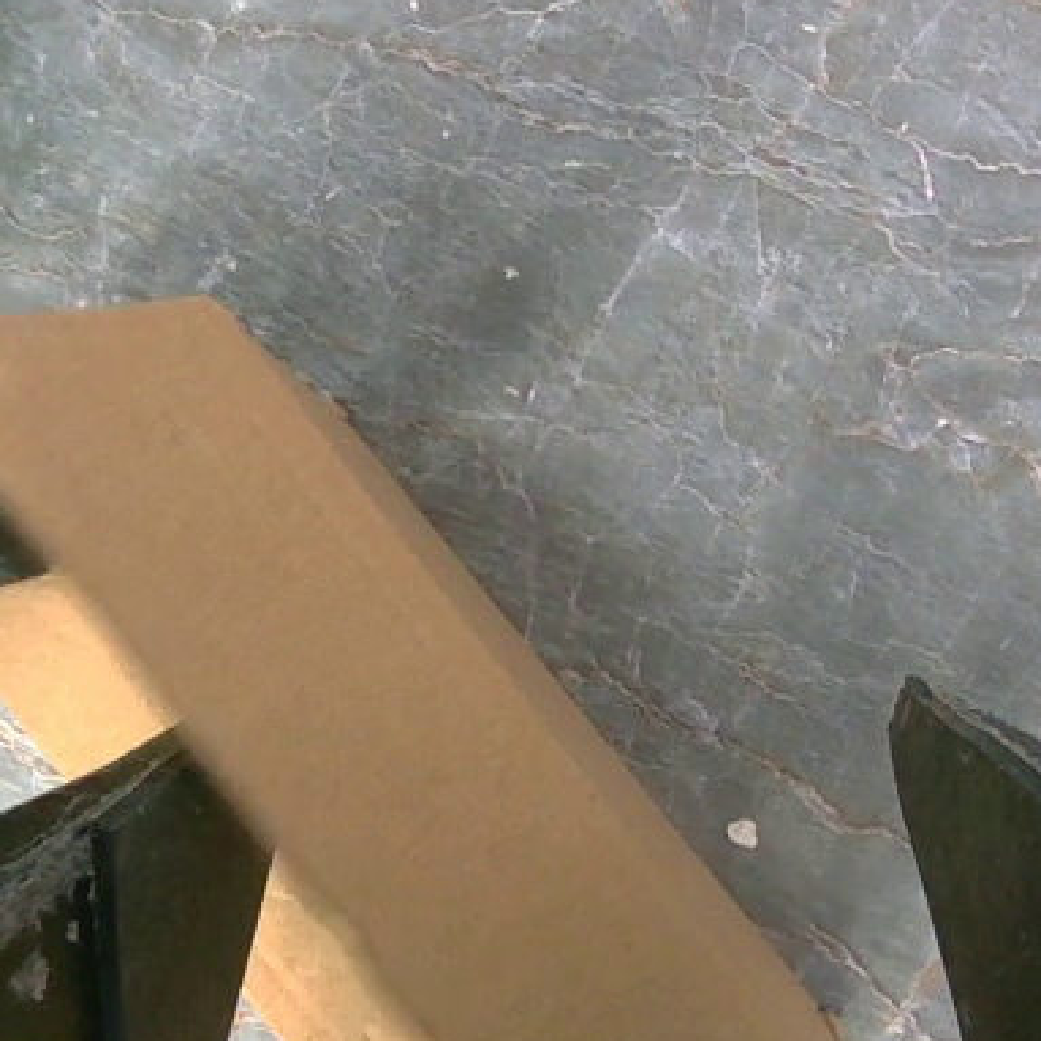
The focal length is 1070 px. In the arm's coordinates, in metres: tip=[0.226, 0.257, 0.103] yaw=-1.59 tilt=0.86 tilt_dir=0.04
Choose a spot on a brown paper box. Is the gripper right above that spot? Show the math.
Brown paper box: pixel (504, 963)
Going straight down, the gripper lands at: (618, 647)
Error right in the picture ≈ -0.007 m
Error up in the picture ≈ -0.026 m
Picture right, in the arm's axes = (cos(yaw), sin(yaw)) = (cos(-1.59), sin(-1.59)) = (-0.019, -1.000)
Picture up, in the arm's axes = (-sin(yaw), cos(yaw)) = (1.000, -0.019)
Move = error right × picture right + error up × picture up = -0.007 × (-0.019, -1.000) + (-0.026) × (1.000, -0.019) = (-0.026, 0.007) m
New position = tip + move = (0.226, 0.257) + (-0.026, 0.007) = (0.200, 0.264) m
Distance to move = √((-0.026)² + 0.007²) = 0.027 m
Lined up (within 0.02 m)? 0.027 ≥ 0.02, so no
